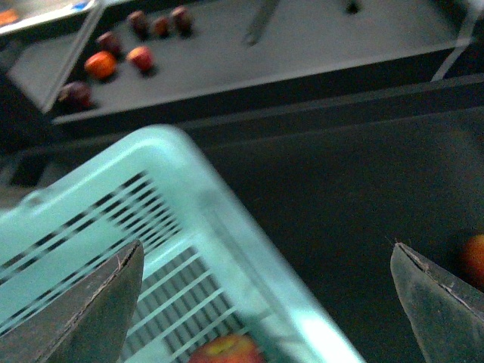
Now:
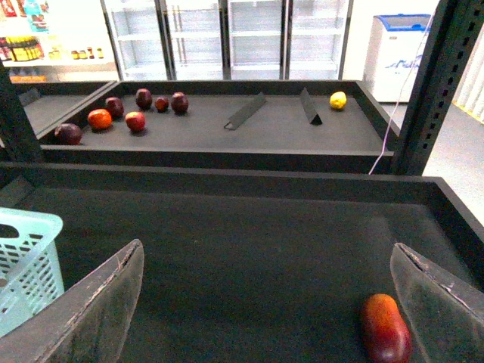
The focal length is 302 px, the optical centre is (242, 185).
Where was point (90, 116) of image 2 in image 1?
[89, 64]
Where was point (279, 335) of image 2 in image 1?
[375, 294]
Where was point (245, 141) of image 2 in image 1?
[273, 56]
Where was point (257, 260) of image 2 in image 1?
[329, 211]
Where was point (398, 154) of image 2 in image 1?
[481, 43]
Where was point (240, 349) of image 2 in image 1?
[338, 314]
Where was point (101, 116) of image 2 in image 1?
[101, 62]
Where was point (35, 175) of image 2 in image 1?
[64, 156]
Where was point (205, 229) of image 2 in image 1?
[262, 183]
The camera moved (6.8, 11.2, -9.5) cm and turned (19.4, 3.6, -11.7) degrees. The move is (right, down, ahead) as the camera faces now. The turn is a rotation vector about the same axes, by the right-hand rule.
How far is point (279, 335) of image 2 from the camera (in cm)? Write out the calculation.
Same point in image 1: (375, 294)
Lens distortion: small
Without the rotation = (375, 294) rotated by (-19.4, -3.6, 11.7) degrees = (339, 457)
Parallax in y = 457 - 335 = 122 px
Pixels from centre = 457 - 185 = 272 px
Depth = (focal length · move down - pixels from centre · move ahead) / parallax = (302 · 11.2 - 272 · (-9.5)) / 122 = (3382.4 - (-2584)) / 122 = 5966.4 / 122 = 48.9 cm
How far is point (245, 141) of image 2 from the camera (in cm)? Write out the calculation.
Same point in image 1: (273, 56)
Lens distortion: small
Without the rotation = (273, 56) rotated by (-19.4, -3.6, 11.7) degrees = (266, 171)
Parallax in y = 171 - 141 = 30 px
Pixels from centre = 171 - 185 = -14 px
Depth = (focal length · move down - pixels from centre · move ahead) / parallax = (302 · 11.2 - (-14) · (-9.5)) / 30 = (3382.4 - 133) / 30 = 3249.4 / 30 = 108.3 cm
